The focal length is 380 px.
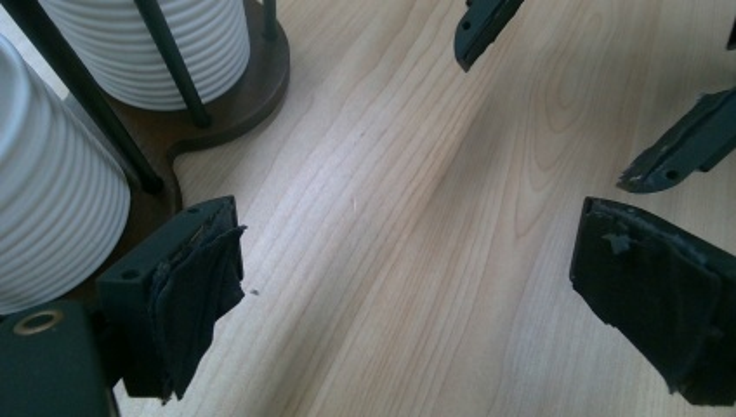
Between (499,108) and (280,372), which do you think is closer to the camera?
(280,372)

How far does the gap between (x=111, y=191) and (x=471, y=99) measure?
0.185 meters

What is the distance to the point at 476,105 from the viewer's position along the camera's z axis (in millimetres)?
220

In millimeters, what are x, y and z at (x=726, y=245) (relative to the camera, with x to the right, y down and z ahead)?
(196, 20, 205)

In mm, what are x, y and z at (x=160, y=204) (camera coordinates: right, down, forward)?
(-87, -2, 158)

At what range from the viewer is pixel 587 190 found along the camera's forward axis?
0.206 metres

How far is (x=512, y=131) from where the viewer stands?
0.707ft

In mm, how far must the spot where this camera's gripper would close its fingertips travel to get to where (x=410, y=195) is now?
79

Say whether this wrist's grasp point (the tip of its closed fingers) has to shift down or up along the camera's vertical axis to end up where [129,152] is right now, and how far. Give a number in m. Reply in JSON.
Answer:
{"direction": "up", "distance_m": 0.022}

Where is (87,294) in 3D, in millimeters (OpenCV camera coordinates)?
(-104, 32, 138)

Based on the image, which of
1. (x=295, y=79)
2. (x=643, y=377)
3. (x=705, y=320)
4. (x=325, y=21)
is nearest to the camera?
(x=705, y=320)

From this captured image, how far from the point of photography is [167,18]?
0.135 meters

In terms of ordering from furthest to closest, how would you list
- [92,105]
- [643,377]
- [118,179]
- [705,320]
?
[643,377], [118,179], [92,105], [705,320]

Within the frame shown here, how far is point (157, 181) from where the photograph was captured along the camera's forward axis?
15.5cm

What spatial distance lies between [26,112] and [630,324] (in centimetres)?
15.5

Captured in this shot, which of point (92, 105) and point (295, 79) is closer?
point (92, 105)

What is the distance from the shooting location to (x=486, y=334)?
166 millimetres

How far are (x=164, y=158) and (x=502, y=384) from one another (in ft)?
0.576

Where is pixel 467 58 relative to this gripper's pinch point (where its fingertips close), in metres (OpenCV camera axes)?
(0.027, -0.057, 0.026)

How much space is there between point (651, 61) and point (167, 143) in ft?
1.016

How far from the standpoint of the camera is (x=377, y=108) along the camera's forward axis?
8.20 inches

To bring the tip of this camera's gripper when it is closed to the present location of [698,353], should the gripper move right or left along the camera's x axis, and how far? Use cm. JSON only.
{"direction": "right", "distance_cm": 4.7}

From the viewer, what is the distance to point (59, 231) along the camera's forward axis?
0.389 ft

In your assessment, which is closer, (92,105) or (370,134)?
(92,105)

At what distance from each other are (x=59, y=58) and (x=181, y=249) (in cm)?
6.8

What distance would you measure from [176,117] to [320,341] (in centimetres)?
12.1

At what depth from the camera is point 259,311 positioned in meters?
0.156
